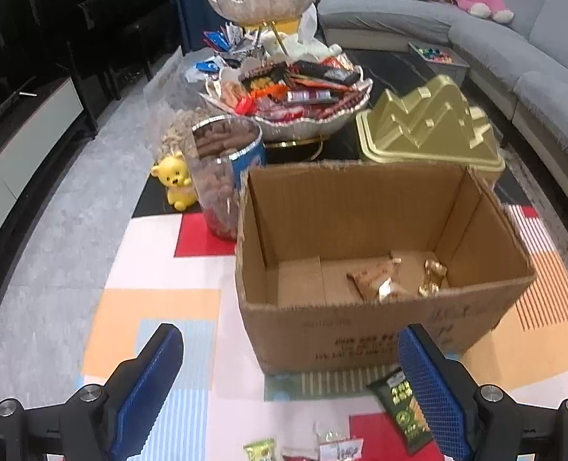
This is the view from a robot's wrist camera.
Find the distance between point (x=71, y=105) and the camera.
~126 cm
Say the depth of point (x=23, y=194).
~99 cm
Tell me the distance between point (x=355, y=48) and point (x=71, y=105).
~156 cm
Does point (x=149, y=374) or point (x=439, y=270) sit farther from the camera?
point (x=439, y=270)
Point (x=355, y=48): more than 90 cm from the lens or not?
yes
distance from camera to point (x=290, y=313)?
~20 cm
Depth of point (x=70, y=176) from the viewer?
~131 cm
